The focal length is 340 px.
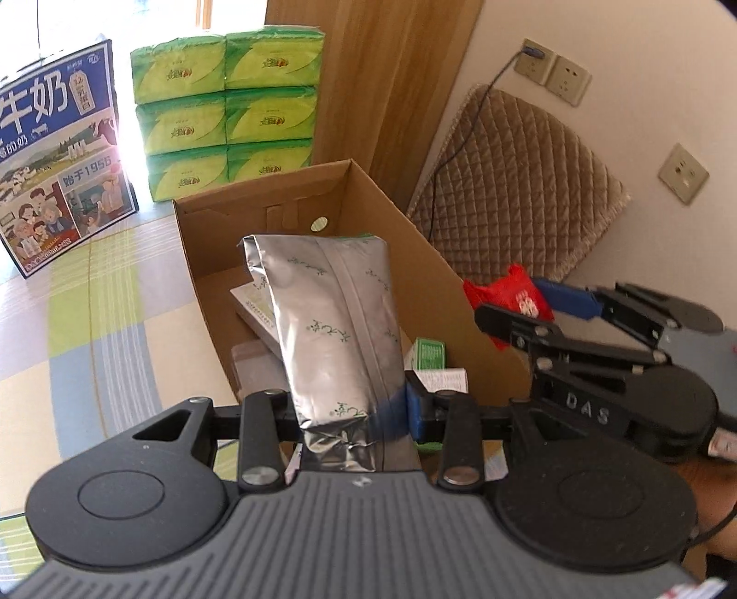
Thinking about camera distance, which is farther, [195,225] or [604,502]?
[195,225]

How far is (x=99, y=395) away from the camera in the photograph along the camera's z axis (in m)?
0.28

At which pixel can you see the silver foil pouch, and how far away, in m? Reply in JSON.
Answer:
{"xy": [336, 323], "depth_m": 0.116}

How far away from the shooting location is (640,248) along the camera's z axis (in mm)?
508

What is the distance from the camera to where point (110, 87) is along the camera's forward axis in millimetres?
278

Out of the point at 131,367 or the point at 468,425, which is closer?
the point at 468,425

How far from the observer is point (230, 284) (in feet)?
1.32

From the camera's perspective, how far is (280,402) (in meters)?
0.10

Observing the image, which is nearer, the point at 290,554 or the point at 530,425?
the point at 290,554

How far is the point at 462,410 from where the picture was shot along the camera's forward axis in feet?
0.30

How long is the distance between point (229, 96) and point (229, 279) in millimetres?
250

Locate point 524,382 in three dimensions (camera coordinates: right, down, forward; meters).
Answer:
(0.138, 0.075, 0.261)

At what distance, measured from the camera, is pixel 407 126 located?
2.505ft

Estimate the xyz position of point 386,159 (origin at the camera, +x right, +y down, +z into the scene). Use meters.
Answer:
(0.063, -0.338, 0.820)

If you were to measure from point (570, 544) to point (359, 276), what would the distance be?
0.11 metres

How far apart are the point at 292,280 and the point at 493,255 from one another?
71.1 centimetres

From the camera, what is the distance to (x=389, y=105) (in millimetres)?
678

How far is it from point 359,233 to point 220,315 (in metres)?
0.20
